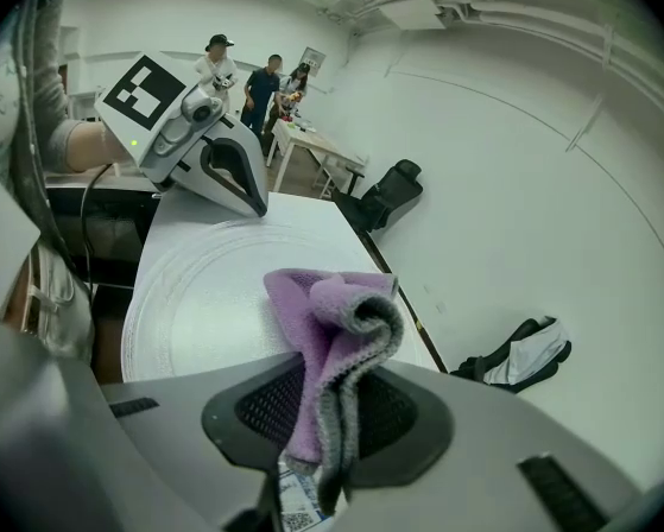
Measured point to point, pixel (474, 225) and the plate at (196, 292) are 5.9 ft apart.
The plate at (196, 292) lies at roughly 0.4 ft from the camera.
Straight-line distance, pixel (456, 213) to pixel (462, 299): 2.6 ft.
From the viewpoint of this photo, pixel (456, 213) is 4.6 ft away.
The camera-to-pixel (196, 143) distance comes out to 0.4 ft.
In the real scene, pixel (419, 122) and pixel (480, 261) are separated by 5.5 ft, point to point.
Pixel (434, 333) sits 5.3 ft from the camera.
